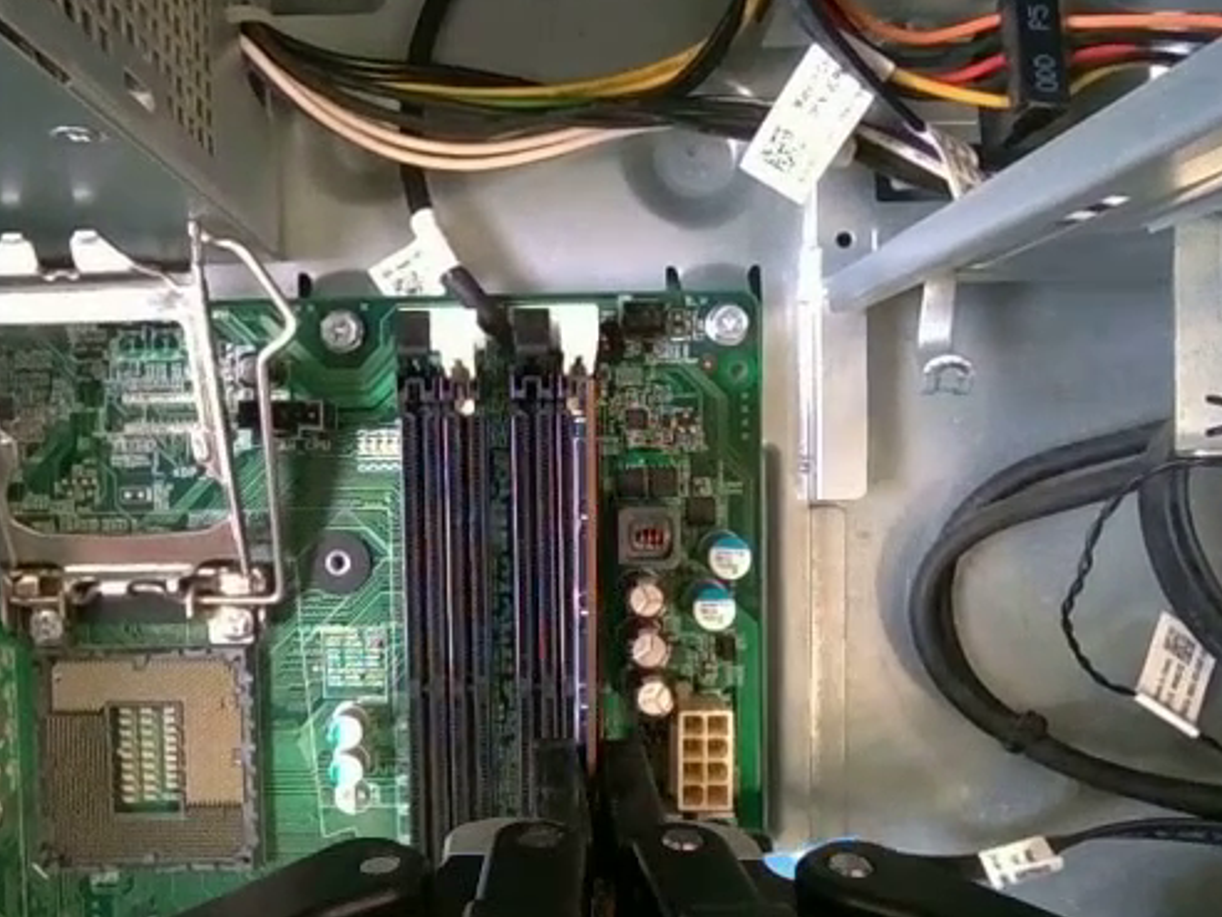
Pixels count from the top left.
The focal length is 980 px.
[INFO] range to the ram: 6.7in.
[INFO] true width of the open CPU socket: 1.6in.
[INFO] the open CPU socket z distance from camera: 7.3in.
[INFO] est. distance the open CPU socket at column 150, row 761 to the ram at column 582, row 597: 3.5in.
